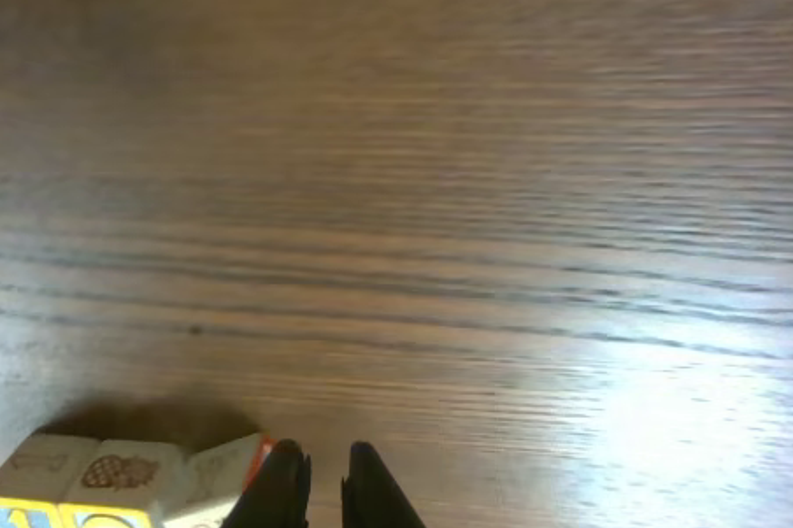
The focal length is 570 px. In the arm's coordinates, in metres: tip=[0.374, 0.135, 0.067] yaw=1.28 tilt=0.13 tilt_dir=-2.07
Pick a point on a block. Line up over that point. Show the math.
Block: at (113, 507)
Going straight down, the gripper lands at: (358, 273)
Error right in the picture ~ -0.073 m
Error up in the picture ~ -0.073 m
Picture right, in the arm's axes = (cos(yaw), sin(yaw)) = (cos(1.28), sin(1.28)) = (0.287, 0.958)
Picture up, in the arm's axes = (-sin(yaw), cos(yaw)) = (-0.958, 0.287)
Move = error right * picture right + error up * picture up = -0.073 * (0.287, 0.958) + (-0.073) * (-0.958, 0.287) = (0.049, -0.091) m
New position = tip + move = (0.374, 0.135) + (0.049, -0.091) = (0.423, 0.044) m
Distance to move = sqrt(0.049**2 + (-0.091)**2) = 0.103 m
Lined up before moving (within 0.02 m)? 0.103 >= 0.02, so no
